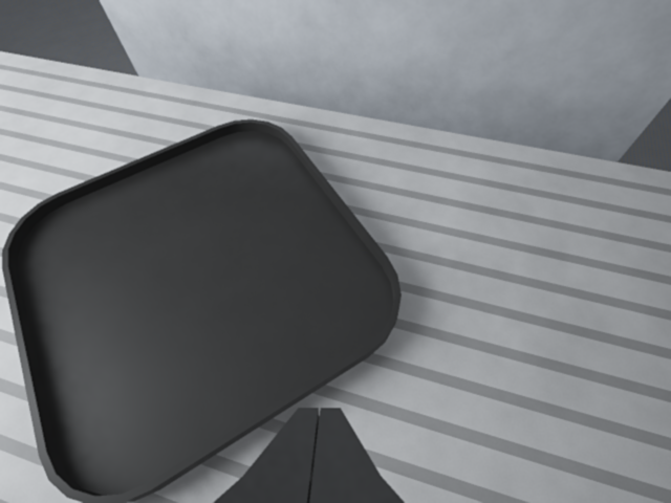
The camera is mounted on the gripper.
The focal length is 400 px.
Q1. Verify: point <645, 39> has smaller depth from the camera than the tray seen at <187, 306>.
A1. no

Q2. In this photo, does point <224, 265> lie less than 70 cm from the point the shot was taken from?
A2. yes

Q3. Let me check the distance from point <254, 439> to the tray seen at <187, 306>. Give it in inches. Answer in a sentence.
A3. distance from point <254, 439> to the tray seen at <187, 306> is roughly 4.7 in

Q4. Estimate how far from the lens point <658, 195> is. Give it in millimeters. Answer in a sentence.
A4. The range from the camera to point <658, 195> is 371 mm.

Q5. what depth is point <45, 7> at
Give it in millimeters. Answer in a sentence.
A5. Looking through the camera, point <45, 7> is about 2065 mm away.

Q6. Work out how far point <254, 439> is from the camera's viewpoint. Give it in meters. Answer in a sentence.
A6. In camera coordinates, point <254, 439> has a depth of 0.277 m.

